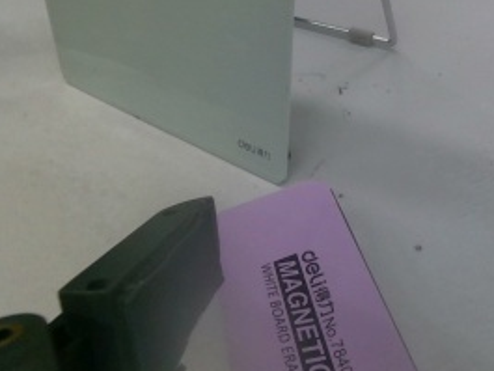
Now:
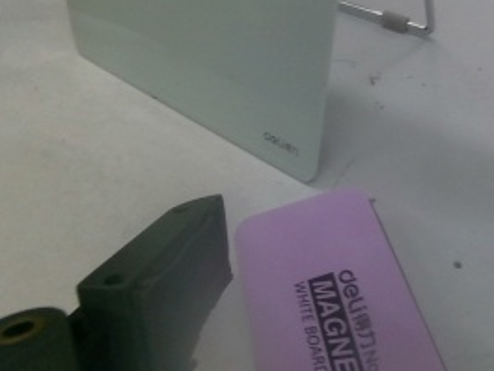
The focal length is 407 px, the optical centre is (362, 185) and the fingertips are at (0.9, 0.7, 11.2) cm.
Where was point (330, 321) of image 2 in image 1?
[293, 295]
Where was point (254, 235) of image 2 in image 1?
[225, 227]
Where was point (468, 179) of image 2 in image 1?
[429, 172]
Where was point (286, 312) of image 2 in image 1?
[255, 293]
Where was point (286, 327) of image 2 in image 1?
[253, 303]
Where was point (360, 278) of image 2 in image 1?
[321, 258]
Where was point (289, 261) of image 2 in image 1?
[257, 247]
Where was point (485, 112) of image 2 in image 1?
[445, 112]
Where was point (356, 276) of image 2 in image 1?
[318, 256]
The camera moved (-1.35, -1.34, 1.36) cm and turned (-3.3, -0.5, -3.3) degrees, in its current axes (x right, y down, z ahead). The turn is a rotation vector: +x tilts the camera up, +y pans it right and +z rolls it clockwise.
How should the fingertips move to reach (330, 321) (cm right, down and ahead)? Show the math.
Match in image 1: (293, 295)
Lens distortion: small
With the camera's turn undone = (293, 295) rotated by (3.3, 0.5, 3.3) degrees = (292, 266)
Disparity in y = 266 - 321 = -55 px
Pixels from centre = 266 - 185 = 81 px
Depth = (focal length * move down - pixels from centre * move ahead) / disparity = (407 * (-1.34) - 81 * 1.36) / (-55) = (-545.38 - 110.16) / (-55) = -655.54 / (-55) = 11.9 cm
Right of the camera = (x - centre x) * depth / focal length = (330 - 362) * 11.9 / 407 = -0.9 cm
Down from the camera = (y - centre y) * depth / focal length = (321 - 185) * 11.9 / 407 = 4.0 cm
Offset = (right, down, depth) - fingertips = (-0.9, 4.0, 11.9) - (0.9, 0.7, 11.2) = (-1.8, 3.3, 0.7) cm
Between the fingers? no
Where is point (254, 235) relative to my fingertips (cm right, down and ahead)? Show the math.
Match in image 1: (225, 227)
Lens distortion: small
With the camera's turn undone = (225, 227) rotated by (3.3, 0.5, 3.3) degrees = (228, 196)
Disparity in y = 196 - 235 = -39 px
Pixels from centre = 196 - 185 = 11 px
Depth = (focal length * move down - pixels from centre * move ahead) / disparity = (407 * (-1.34) - 11 * 1.36) / (-39) = (-545.38 - 14.96) / (-39) = -560.34 / (-39) = 14.4 cm
Right of the camera = (x - centre x) * depth / focal length = (254 - 362) * 14.4 / 407 = -3.8 cm
Down from the camera = (y - centre y) * depth / focal length = (235 - 185) * 14.4 / 407 = 1.8 cm
Offset = (right, down, depth) - fingertips = (-3.8, 1.8, 14.4) - (0.9, 0.7, 11.2) = (-4.7, 1.1, 3.2) cm
Between the fingers? no
